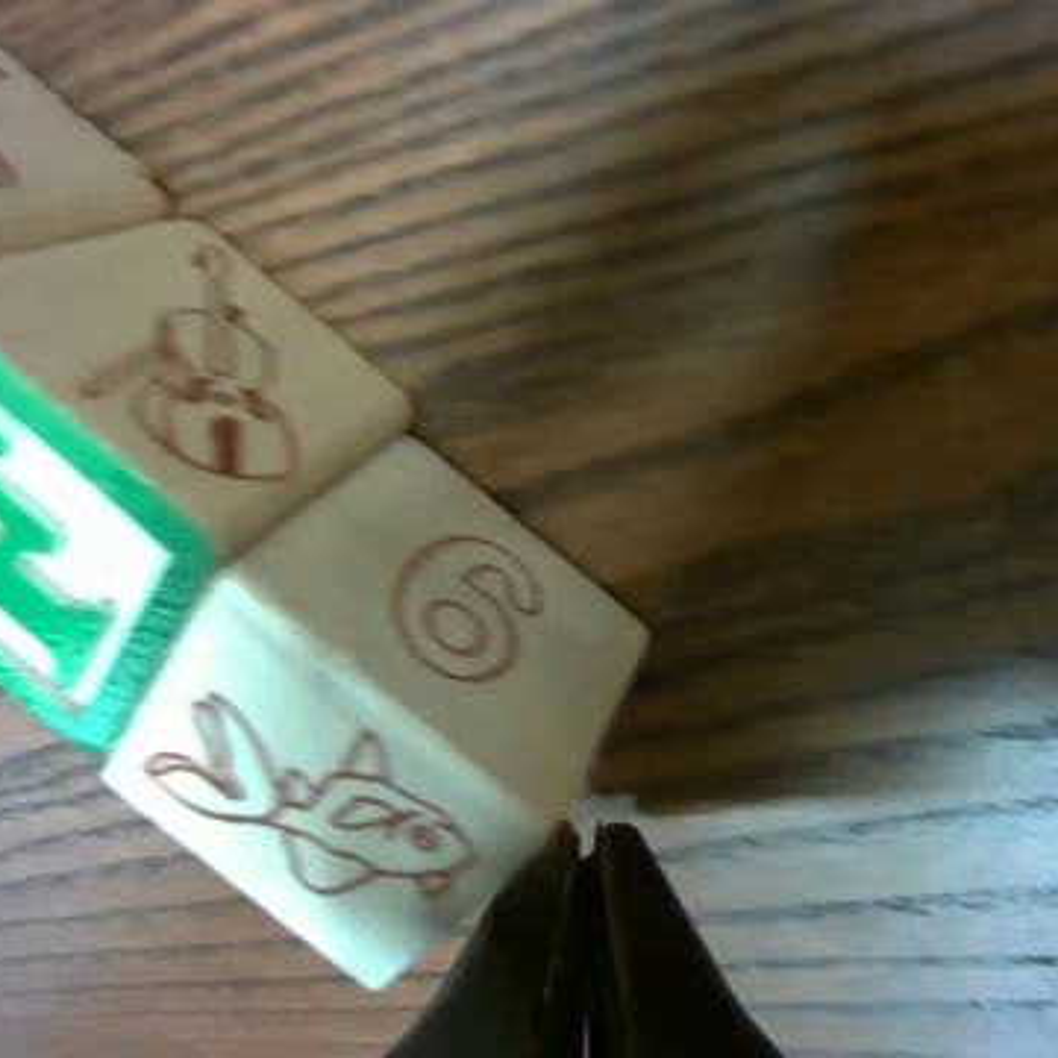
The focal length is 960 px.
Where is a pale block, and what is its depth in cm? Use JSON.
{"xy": [404, 627], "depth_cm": 7.2}
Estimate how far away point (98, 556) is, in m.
0.066
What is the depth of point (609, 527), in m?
0.091
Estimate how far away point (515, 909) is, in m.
0.073
